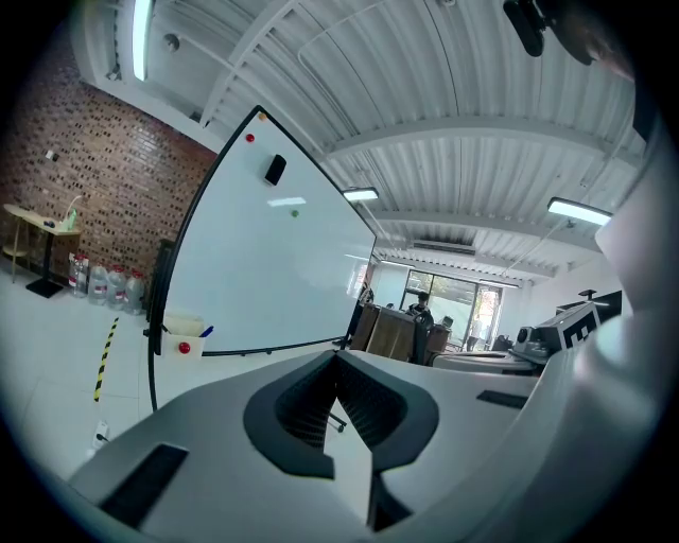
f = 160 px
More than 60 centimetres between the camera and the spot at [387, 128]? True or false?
True.
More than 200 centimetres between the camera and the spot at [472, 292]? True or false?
True.
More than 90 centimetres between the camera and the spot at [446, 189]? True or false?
True.
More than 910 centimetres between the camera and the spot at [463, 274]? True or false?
False.
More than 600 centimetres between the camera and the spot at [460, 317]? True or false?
False.
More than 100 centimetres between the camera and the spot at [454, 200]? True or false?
True.
